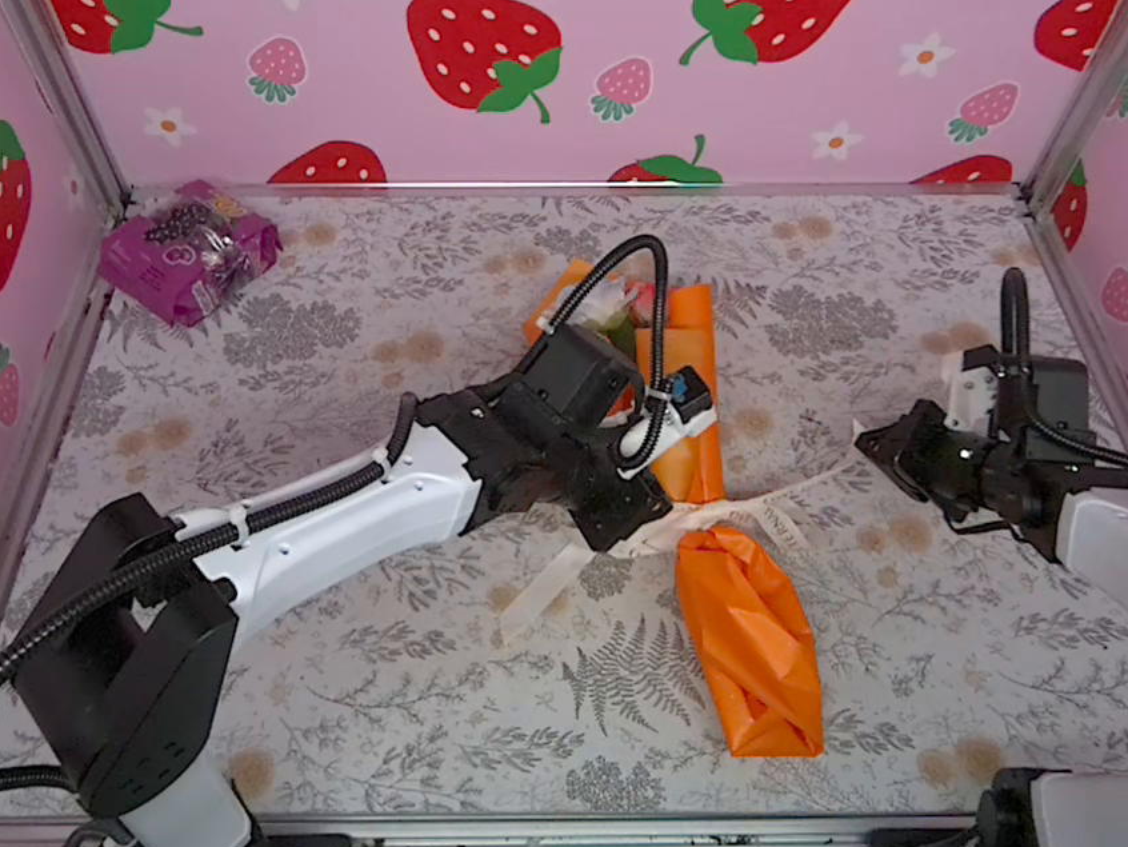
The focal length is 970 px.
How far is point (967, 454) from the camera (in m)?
0.782
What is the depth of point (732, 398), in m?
1.047
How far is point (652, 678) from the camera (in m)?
0.862
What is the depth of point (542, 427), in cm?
65.4
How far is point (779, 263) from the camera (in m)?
1.171
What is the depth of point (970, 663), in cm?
86.8
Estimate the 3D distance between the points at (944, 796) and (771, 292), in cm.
54.0
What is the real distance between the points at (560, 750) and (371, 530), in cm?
39.8
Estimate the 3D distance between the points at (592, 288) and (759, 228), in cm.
59.7
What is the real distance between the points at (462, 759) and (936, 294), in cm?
73.9
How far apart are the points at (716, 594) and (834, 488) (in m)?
0.214
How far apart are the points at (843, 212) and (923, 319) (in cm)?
17.6
